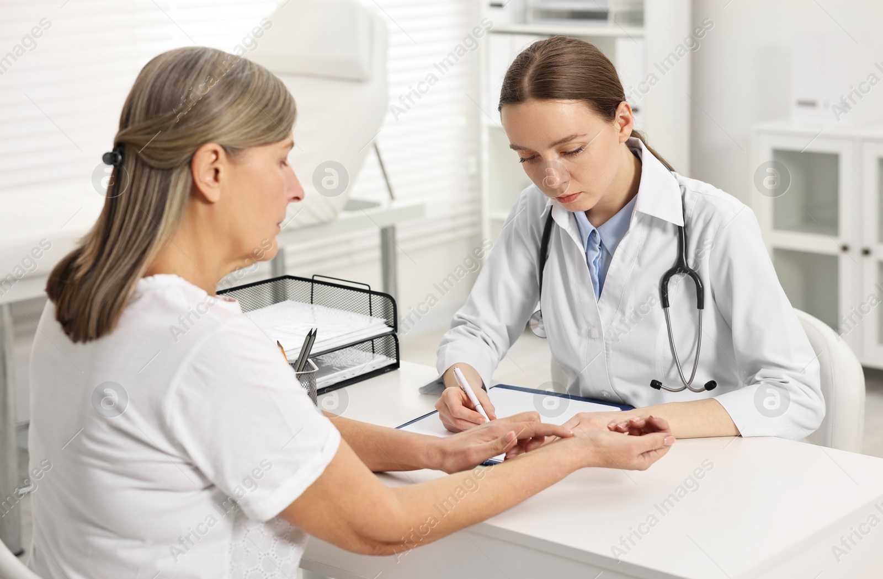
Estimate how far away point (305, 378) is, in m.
1.455
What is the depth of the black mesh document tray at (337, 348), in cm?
185.4
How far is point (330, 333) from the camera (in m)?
1.709
